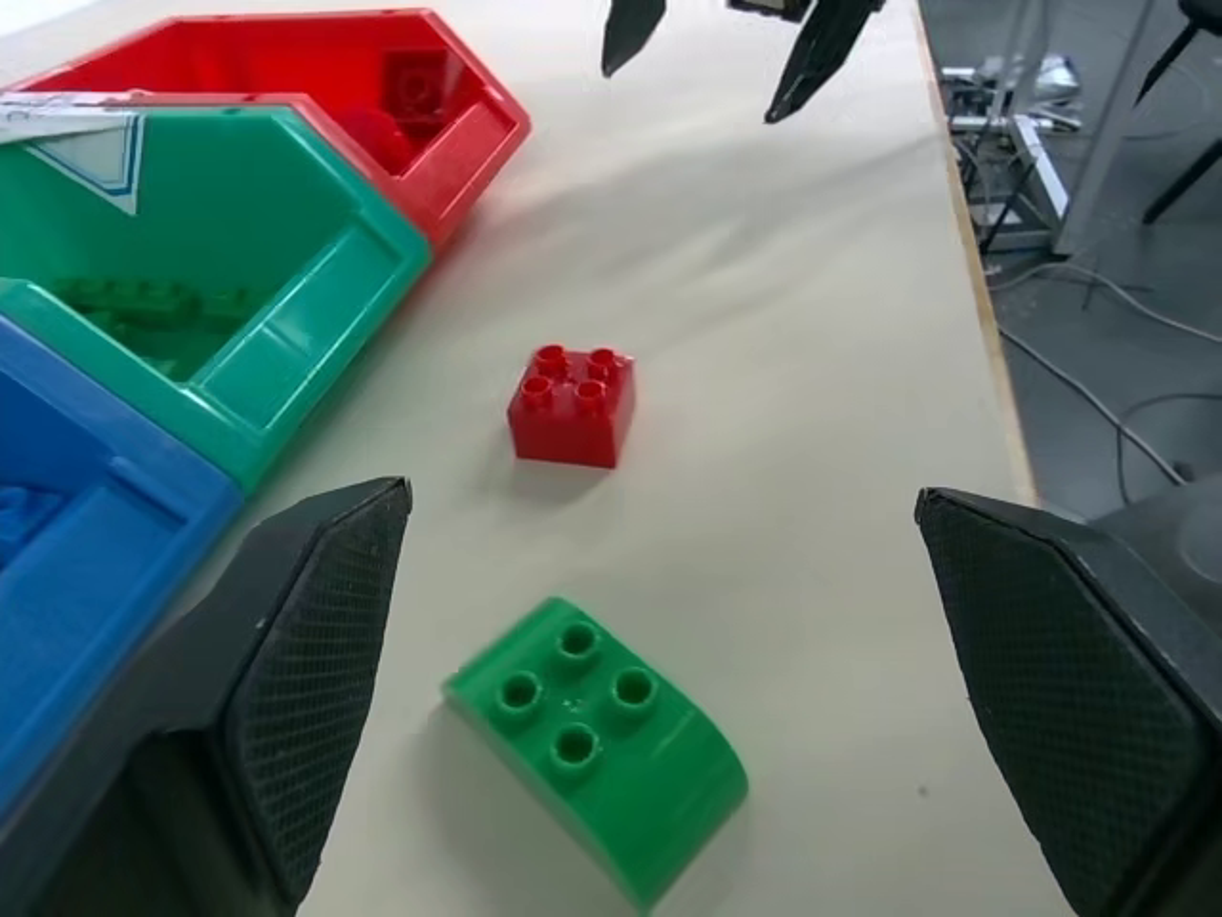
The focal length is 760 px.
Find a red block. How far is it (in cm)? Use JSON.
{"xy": [575, 400], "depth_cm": 20.9}
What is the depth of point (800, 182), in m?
0.332
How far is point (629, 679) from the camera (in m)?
0.146
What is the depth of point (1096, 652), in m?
0.067
